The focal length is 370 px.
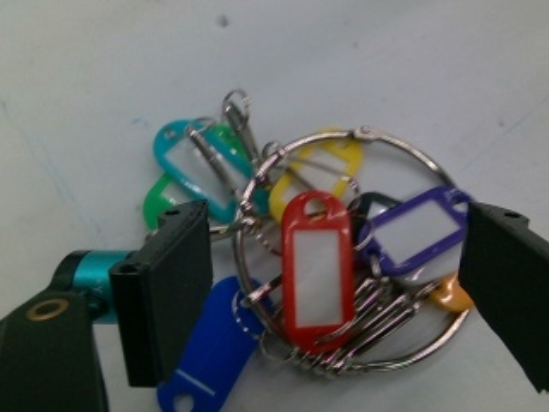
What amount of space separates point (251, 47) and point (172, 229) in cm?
10.7

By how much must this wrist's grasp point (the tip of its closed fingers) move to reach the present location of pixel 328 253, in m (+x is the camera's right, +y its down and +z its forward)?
(-0.001, 0.007, 0.001)

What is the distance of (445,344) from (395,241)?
0.131 ft

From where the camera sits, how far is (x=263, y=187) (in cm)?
12.9

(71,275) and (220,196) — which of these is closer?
(71,275)

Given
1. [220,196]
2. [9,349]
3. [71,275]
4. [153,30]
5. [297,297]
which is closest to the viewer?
[9,349]

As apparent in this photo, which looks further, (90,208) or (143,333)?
(90,208)

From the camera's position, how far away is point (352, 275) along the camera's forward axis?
0.114 meters

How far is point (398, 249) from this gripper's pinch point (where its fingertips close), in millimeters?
25

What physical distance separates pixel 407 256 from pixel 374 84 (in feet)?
0.254

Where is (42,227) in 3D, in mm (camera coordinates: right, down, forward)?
(-81, 7, 136)

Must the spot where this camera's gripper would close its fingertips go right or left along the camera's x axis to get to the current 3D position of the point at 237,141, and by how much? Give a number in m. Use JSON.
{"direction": "left", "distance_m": 0.031}

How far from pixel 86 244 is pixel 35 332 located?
80 mm

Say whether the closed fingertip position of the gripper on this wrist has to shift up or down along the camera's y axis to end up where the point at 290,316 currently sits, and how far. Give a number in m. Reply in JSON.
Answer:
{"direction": "down", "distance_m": 0.025}

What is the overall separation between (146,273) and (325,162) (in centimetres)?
8.8

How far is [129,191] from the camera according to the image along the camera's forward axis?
0.459 feet

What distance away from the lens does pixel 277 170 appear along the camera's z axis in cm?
13.3

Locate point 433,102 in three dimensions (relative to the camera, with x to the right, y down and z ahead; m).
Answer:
(0.067, -0.044, 0.153)

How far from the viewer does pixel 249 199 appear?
0.128 metres

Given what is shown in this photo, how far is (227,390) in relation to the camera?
11.7 centimetres

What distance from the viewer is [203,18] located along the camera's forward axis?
0.165m

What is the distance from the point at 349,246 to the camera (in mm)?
115

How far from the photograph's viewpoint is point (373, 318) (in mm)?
115

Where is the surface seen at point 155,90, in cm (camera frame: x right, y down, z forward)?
(-4.8, -4.7, 15.3)

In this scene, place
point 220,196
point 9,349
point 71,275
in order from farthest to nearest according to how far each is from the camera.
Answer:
point 220,196 > point 71,275 > point 9,349
